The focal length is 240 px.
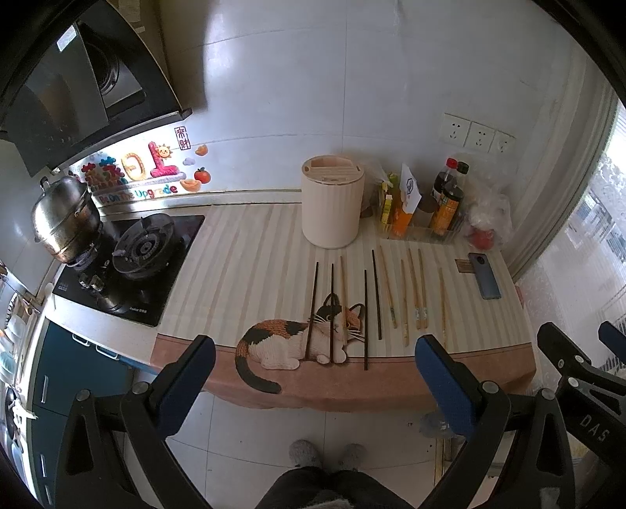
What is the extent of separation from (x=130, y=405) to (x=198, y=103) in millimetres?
685

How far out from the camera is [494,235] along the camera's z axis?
0.55 metres

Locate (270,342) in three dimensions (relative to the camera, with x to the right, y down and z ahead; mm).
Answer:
(-96, 160, 483)

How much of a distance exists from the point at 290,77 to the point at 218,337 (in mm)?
624

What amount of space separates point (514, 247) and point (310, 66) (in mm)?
839

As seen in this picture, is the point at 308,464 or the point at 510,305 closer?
the point at 510,305

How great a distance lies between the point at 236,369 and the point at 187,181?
61.5cm

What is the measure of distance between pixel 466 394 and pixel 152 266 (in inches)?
28.66

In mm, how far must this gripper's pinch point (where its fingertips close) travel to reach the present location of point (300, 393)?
360

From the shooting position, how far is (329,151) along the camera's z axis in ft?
1.98

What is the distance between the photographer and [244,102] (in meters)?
0.49

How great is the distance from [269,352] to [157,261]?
1.379 feet

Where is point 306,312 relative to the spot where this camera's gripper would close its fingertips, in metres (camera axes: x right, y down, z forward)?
(-0.020, 0.068, 0.395)

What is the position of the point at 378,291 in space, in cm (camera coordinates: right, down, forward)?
(14.9, 5.9, 55.6)

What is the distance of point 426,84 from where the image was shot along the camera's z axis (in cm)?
40.9

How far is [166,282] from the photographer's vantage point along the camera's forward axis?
0.57m

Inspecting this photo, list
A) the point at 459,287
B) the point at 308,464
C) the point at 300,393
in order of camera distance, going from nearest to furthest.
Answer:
the point at 300,393, the point at 459,287, the point at 308,464

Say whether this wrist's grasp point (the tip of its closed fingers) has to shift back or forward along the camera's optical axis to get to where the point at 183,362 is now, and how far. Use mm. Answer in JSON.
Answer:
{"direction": "back", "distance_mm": 46}

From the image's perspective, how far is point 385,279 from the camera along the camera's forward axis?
1.879 feet

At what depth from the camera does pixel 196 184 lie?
2.298 ft

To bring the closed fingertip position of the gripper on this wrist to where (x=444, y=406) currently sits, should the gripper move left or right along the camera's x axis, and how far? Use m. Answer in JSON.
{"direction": "right", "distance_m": 0.055}

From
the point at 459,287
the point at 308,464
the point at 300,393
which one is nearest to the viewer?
the point at 300,393

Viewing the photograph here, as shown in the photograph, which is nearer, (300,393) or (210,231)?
(300,393)

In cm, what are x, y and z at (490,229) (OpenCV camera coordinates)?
(49.2, -10.3, 54.2)

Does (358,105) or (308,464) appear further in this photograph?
(308,464)

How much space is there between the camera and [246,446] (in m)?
0.91

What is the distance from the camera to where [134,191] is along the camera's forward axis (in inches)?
27.92
